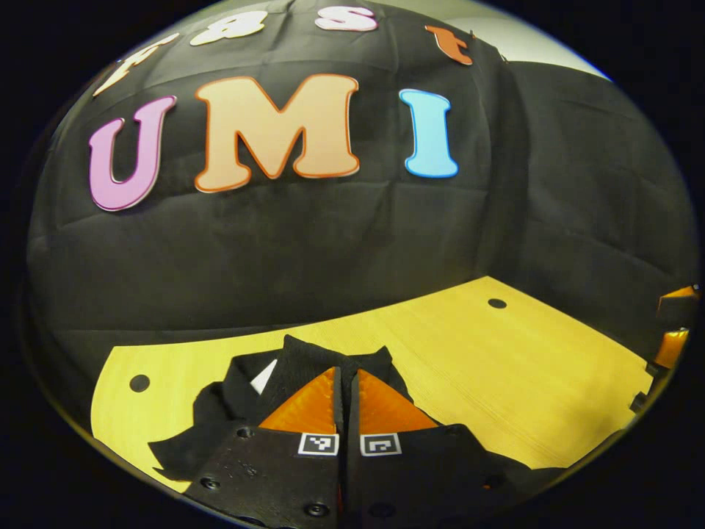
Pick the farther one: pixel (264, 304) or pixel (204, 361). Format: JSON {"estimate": "pixel (264, 304)"}
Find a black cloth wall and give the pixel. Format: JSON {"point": [321, 242]}
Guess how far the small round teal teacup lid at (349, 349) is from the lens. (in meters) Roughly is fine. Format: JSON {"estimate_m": null}
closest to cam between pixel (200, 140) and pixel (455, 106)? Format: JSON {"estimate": "pixel (200, 140)"}
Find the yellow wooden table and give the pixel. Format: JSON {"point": [504, 360]}
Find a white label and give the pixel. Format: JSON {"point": [264, 376]}
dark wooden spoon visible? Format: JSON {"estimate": false}
